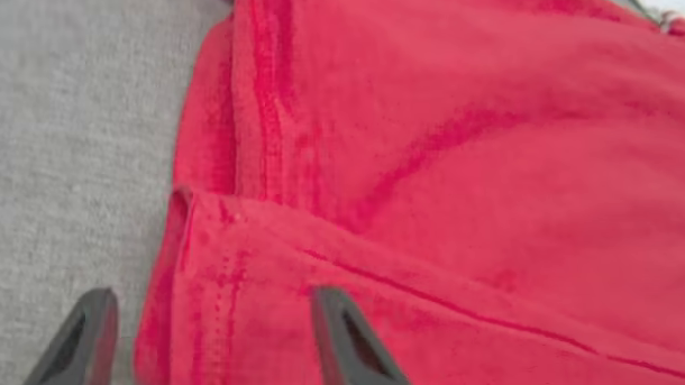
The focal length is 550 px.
[request] Which would the camera see as farther away: the spot at (x=602, y=179) or the spot at (x=78, y=229)? Use a full sentence.
[reply] Seen from the camera, of the spot at (x=602, y=179) and the spot at (x=78, y=229) the further one is the spot at (x=602, y=179).
[request] what is distance between the spot at (x=78, y=229) and the spot at (x=371, y=124)
Use a full sentence.
[reply] A string stretched from the spot at (x=78, y=229) to the spot at (x=371, y=124) would measure 3.9 inches.
[request] Farther one, the spot at (x=614, y=30) or the spot at (x=371, y=124)? Use a full sentence.
[reply] Depth comparison of the spot at (x=614, y=30) and the spot at (x=371, y=124): the farther is the spot at (x=614, y=30).
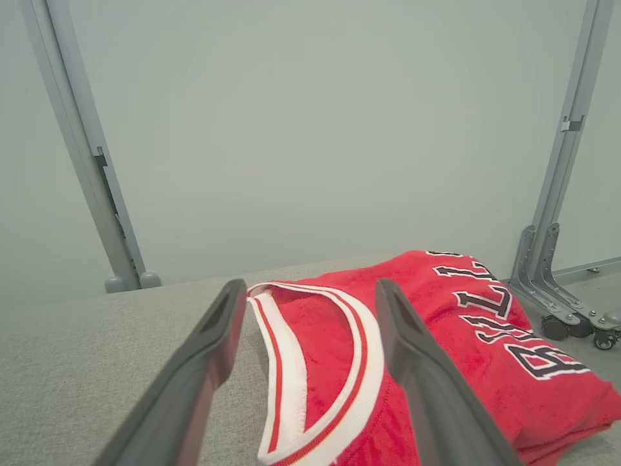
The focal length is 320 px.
[request] Which would the camera see as farther away: the spot at (x=400, y=321) or the jersey near (x=486, y=380)? Use a full sentence.
[reply] Seen from the camera, of the spot at (x=400, y=321) and the jersey near (x=486, y=380) the further one is the jersey near (x=486, y=380).
[request] what is distance between the spot at (x=480, y=275) and the jersey near (x=486, y=380)
Use a full sentence.
[reply] A string stretched from the spot at (x=480, y=275) to the jersey near (x=486, y=380) would measure 4.1 inches.
[request] Farther one, the spot at (x=183, y=215) or the spot at (x=541, y=197)? Use a full sentence.
[reply] Depth comparison of the spot at (x=183, y=215) and the spot at (x=541, y=197): the farther is the spot at (x=541, y=197).
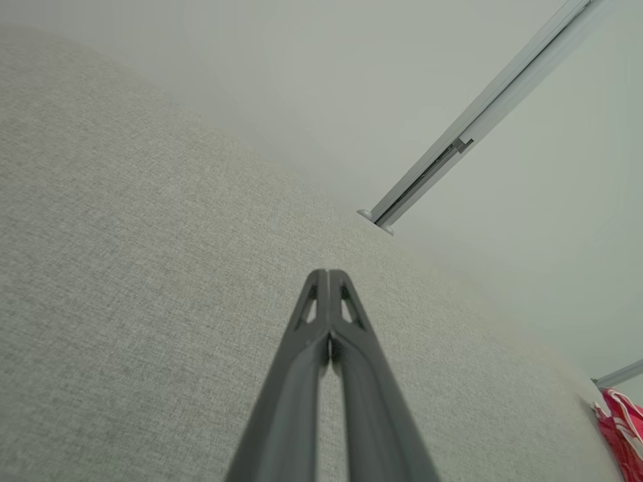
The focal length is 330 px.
[request] Which would the camera see as farther away: the spot at (x=143, y=43) or the spot at (x=150, y=86)? Use a full sentence.
[reply] Seen from the camera, of the spot at (x=143, y=43) and the spot at (x=150, y=86) the further one is the spot at (x=143, y=43).
[request] what is distance between the spot at (x=143, y=43) and the spot at (x=517, y=377)
Use a full sentence.
[reply] A string stretched from the spot at (x=143, y=43) to the spot at (x=517, y=377) would measure 33.8 inches.
[request] Farther one, the spot at (x=450, y=404) or the spot at (x=543, y=329)? Use a full sentence.
[reply] Depth comparison of the spot at (x=450, y=404) and the spot at (x=543, y=329): the farther is the spot at (x=543, y=329).
